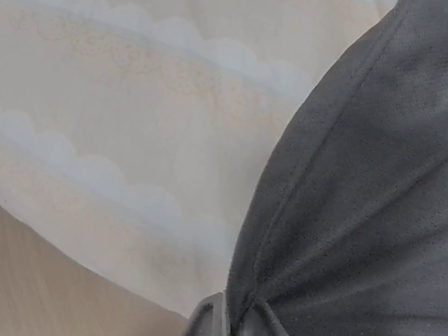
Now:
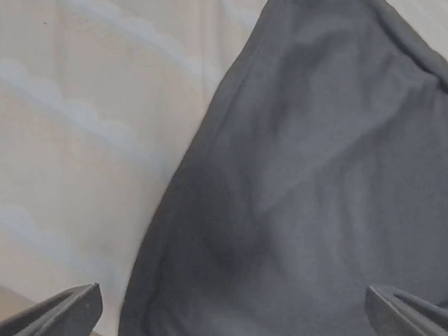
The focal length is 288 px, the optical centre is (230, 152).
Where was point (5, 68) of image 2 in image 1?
[122, 15]
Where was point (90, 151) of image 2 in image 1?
[251, 102]
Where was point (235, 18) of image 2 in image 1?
out of view
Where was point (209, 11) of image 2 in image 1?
out of view
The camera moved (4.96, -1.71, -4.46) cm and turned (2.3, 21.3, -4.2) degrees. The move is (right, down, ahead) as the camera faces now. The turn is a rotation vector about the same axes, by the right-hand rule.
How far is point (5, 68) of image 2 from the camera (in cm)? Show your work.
Match in image 1: (122, 15)
Lens distortion: too large to triangulate
Depth ~ 15.5 cm
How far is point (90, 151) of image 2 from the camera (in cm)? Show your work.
Match in image 1: (251, 102)
Lens distortion: too large to triangulate
Depth ~ 16.5 cm
